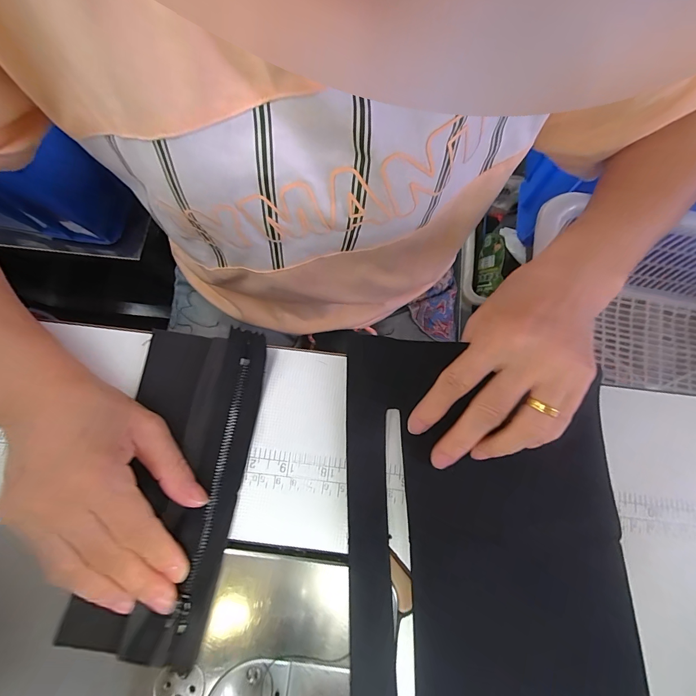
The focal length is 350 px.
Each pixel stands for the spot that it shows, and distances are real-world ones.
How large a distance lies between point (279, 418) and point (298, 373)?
0.104 feet

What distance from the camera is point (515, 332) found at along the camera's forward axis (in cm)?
17.6

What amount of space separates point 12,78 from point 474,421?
0.314 meters

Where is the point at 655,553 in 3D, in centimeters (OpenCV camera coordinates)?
(24.5, 16.3, 27.7)

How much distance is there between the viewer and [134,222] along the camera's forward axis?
52.7cm

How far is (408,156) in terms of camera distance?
182 mm

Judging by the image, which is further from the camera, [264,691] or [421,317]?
[421,317]

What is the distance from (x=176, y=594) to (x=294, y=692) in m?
0.084

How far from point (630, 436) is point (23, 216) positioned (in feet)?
2.376

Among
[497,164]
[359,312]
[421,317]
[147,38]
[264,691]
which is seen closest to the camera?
[147,38]

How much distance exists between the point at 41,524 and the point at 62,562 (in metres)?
0.025

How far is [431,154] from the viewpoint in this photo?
185 mm

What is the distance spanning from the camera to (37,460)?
170 millimetres

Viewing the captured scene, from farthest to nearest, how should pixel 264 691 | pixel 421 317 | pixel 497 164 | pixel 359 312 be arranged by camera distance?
pixel 421 317, pixel 359 312, pixel 497 164, pixel 264 691

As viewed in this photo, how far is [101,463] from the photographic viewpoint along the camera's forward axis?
0.171m

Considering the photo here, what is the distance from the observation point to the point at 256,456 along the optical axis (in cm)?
21.9

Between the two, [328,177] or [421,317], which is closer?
[328,177]

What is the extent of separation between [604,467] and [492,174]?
206 mm

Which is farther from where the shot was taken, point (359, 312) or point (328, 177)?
point (359, 312)

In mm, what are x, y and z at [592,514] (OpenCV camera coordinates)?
(152, 103, 216)

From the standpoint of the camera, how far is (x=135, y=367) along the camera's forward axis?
0.227 metres

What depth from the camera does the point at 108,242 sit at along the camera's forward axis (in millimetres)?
515

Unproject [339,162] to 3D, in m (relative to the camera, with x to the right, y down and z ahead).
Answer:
(-0.005, -0.101, 0.189)
